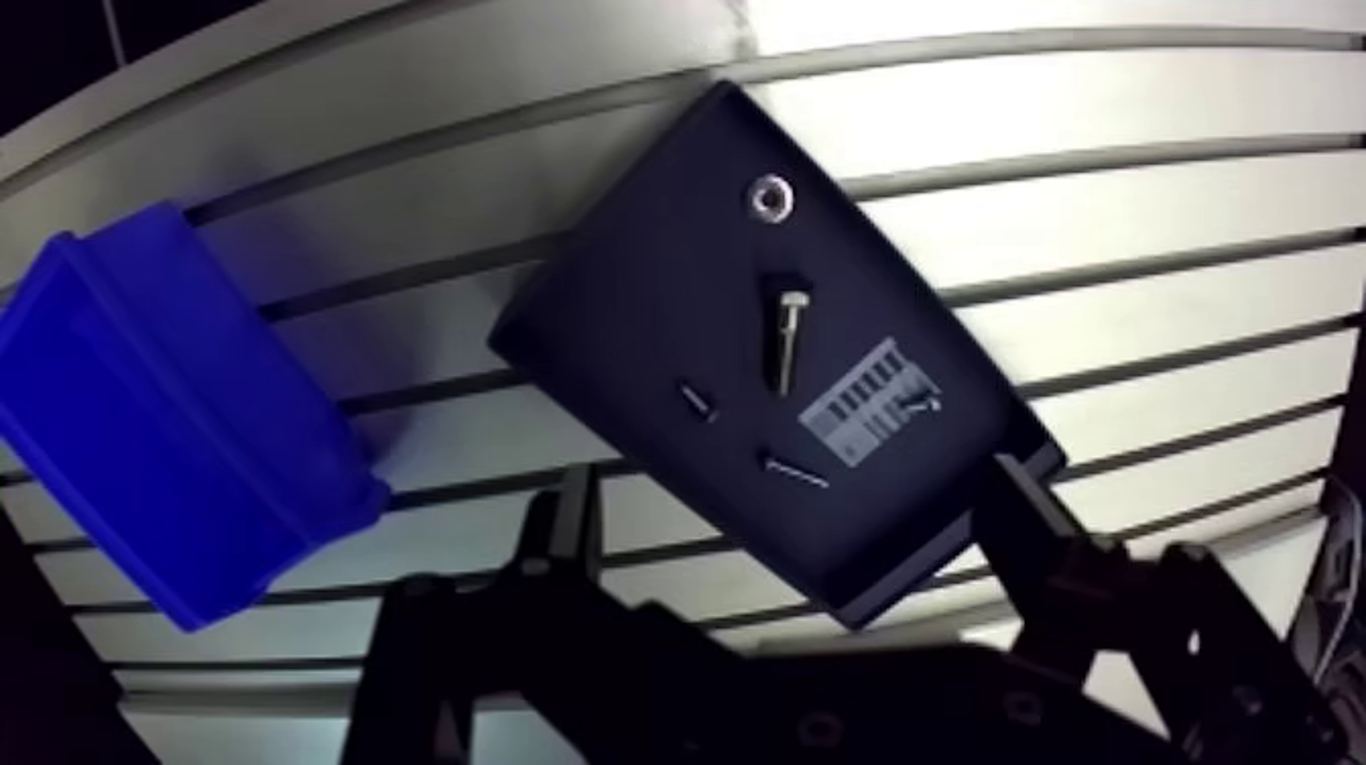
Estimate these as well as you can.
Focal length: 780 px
Find the depth of the white label. approx. 31.4 cm
the depth at the black tray? approx. 28.9 cm
Estimate the distance from the camera to the thin little screw. approx. 32.0 cm
The length of the white label is what? approx. 5.0 cm
